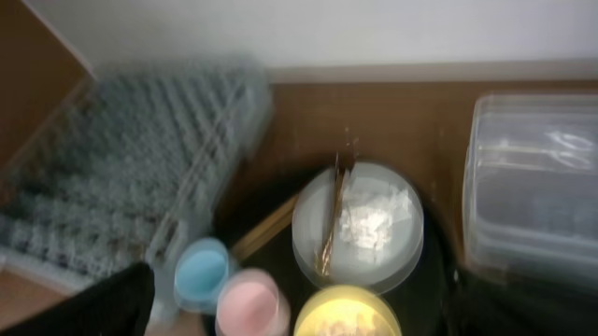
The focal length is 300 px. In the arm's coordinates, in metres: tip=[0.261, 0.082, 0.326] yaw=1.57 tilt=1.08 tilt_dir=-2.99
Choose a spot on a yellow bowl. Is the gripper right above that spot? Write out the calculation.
Yellow bowl: at (343, 307)
Where the gripper would land: below the picture
Offset right in the picture ≈ -0.029 m
Offset up in the picture ≈ 0.051 m
Picture right, in the arm's axes = (cos(yaw), sin(yaw)) = (cos(1.57), sin(1.57)) = (0.001, 1.000)
Picture up, in the arm's axes = (-sin(yaw), cos(yaw)) = (-1.000, 0.001)
Move = offset right × picture right + offset up × picture up = -0.029 × (0.001, 1.000) + 0.051 × (-1.000, 0.001) = (-0.051, -0.029) m
Target = tip + move = (0.261, 0.082) + (-0.051, -0.029) = (0.210, 0.053) m
Distance to move = √((-0.051)² + (-0.029)²) = 0.059 m
Lined up (within 0.02 m)? 0.059 ≥ 0.02, so no
